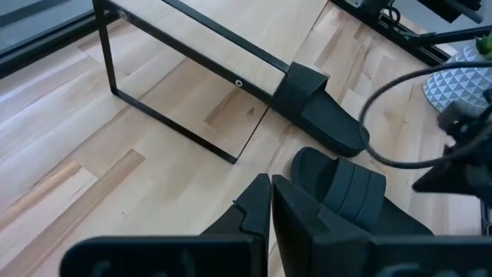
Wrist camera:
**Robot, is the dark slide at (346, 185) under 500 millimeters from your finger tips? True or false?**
True.

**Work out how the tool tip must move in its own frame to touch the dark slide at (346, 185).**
Right: 122 millimeters, then down: 117 millimeters, then forward: 199 millimeters.

